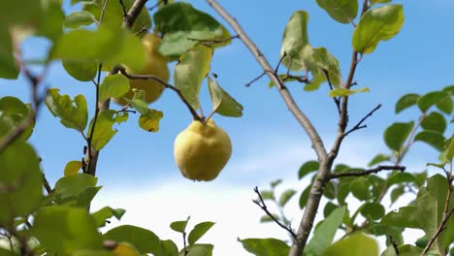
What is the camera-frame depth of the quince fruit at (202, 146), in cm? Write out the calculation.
Edge pixels: (208, 119), (208, 181)
Actual span across the line of sight ≈ 7.3 cm
Span in the image = 181 - 119 = 62 px
Focal length ≈ 1130 px
Depth = focal length · actual span / span in the image = 1130 · 7.3 / 62 = 133.0 cm
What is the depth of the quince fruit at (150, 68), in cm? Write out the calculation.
Edge pixels: (156, 34), (122, 105)
Actual span across the line of sight ≈ 9.6 cm
Span in the image = √((156 - 122)² + (105 - 34)²) = 79 px
Depth = focal length · actual span / span in the image = 1130 · 9.6 / 79 = 137.3 cm
